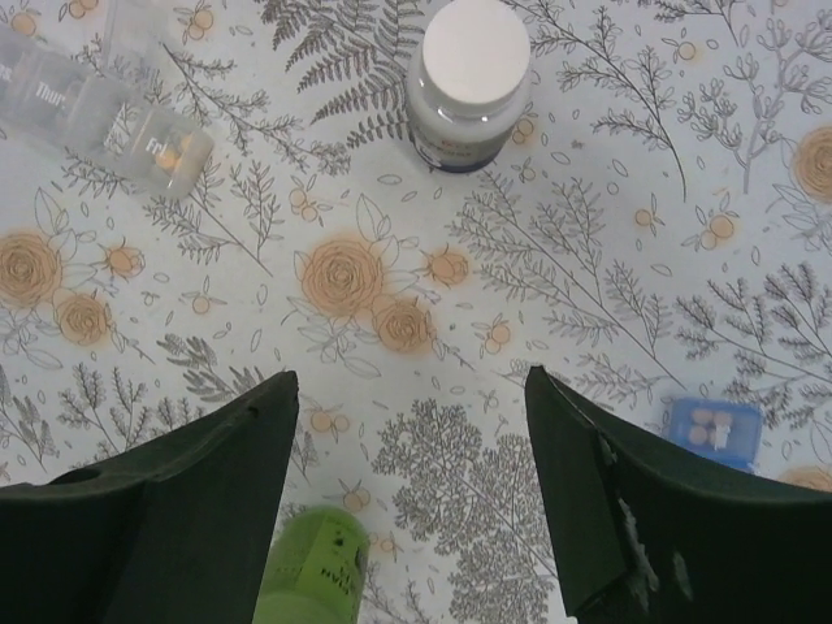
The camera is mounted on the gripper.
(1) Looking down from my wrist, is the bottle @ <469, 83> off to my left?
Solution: No
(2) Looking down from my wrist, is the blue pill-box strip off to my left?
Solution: No
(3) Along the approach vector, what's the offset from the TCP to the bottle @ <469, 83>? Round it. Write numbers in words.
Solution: Four inches
